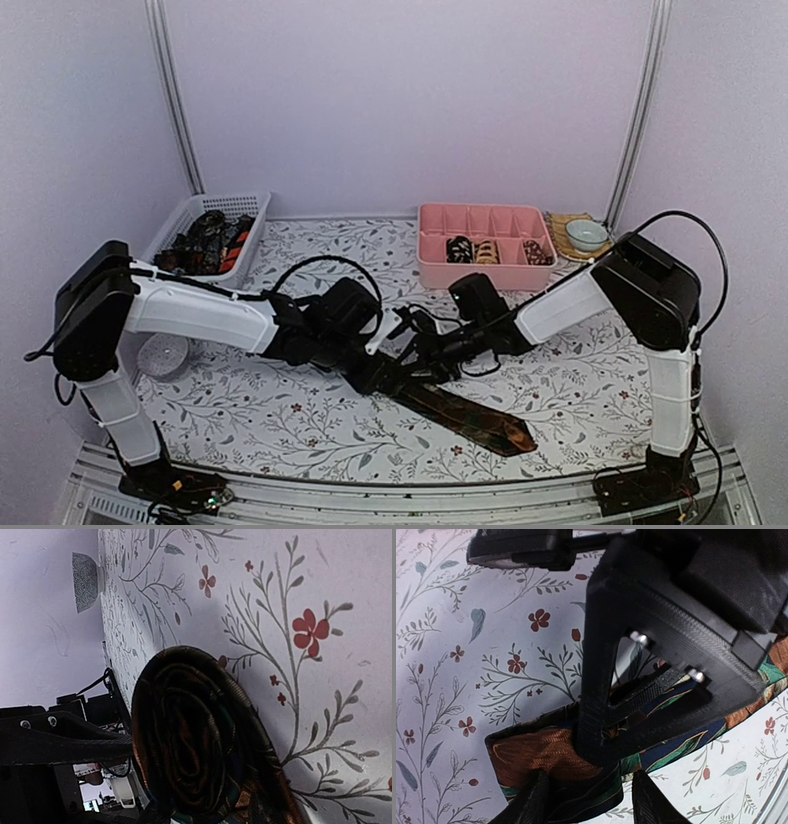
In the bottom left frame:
**Question:** How far do I need to slide sideways to line up with the coil located at (189, 739)?
**Answer:** Roughly 0.8 cm to the left.

**Question:** Along the approach vector, what's the offset from the TCP to the coil located at (189, 739)?
**Answer:** 1.8 cm or so.

